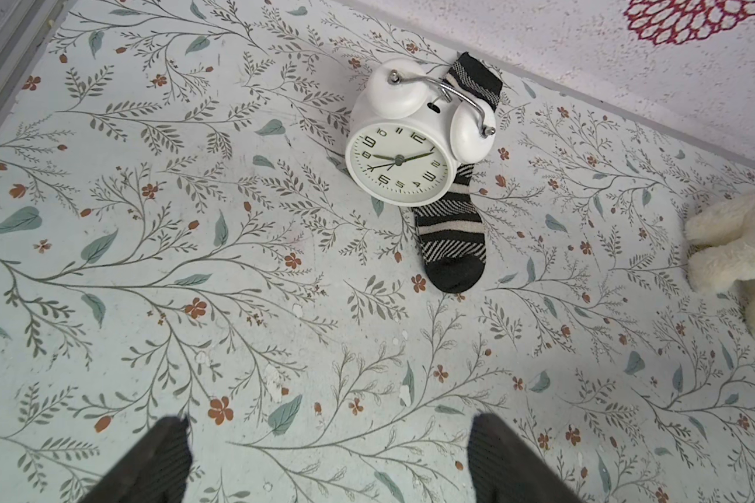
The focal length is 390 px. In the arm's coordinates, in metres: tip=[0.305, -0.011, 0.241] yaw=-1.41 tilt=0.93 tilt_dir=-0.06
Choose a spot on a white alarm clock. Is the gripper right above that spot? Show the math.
White alarm clock: at (422, 128)
Spot straight below the gripper: (250, 416)
Offset right in the image ≈ 0.104 m
Offset up in the image ≈ 0.193 m
Image right, in the arm's axes = (cos(yaw), sin(yaw)) = (cos(-1.41), sin(-1.41)) = (0.160, -0.987)
Image up, in the arm's axes = (-sin(yaw), cos(yaw)) = (0.987, 0.160)
Move = offset right · image right + offset up · image up = 0.104 · (0.160, -0.987) + 0.193 · (0.987, 0.160) = (0.207, -0.072) m
Goal = tip + move = (0.305, -0.011) + (0.207, -0.072) = (0.512, -0.083) m
Length of the move = √(0.207² + (-0.072)²) = 0.219 m
Lined up (within 0.02 m)? 0.219 ≥ 0.02, so no
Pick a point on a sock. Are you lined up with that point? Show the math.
Sock: at (449, 223)
Spot straight below the gripper: (250, 416)
Offset right in the image ≈ 0.188 m
Offset up in the image ≈ 0.170 m
Image right, in the arm's axes = (cos(yaw), sin(yaw)) = (cos(-1.41), sin(-1.41)) = (0.160, -0.987)
Image up, in the arm's axes = (-sin(yaw), cos(yaw)) = (0.987, 0.160)
Move = offset right · image right + offset up · image up = 0.188 · (0.160, -0.987) + 0.170 · (0.987, 0.160) = (0.198, -0.158) m
Goal = tip + move = (0.305, -0.011) + (0.198, -0.158) = (0.503, -0.169) m
Length of the move = √(0.198² + (-0.158)²) = 0.253 m
Lined up (within 0.02 m)? 0.253 ≥ 0.02, so no
